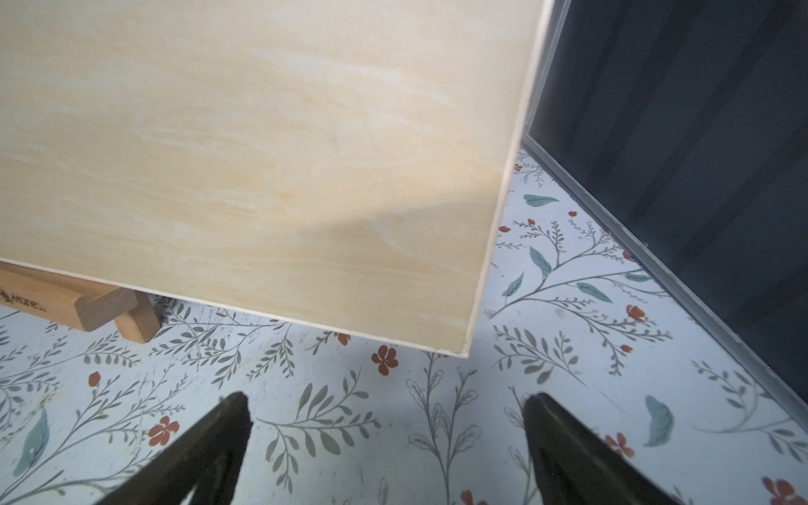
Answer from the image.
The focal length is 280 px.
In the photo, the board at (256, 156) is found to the left of the gripper.
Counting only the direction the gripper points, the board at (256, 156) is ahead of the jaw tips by 53 millimetres.
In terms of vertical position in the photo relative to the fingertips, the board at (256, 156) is further up.
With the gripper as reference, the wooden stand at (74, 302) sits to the left.
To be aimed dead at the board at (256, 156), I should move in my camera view up.
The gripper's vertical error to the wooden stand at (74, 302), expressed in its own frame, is 1 millimetre up.
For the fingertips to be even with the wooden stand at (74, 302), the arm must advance 52 millimetres.
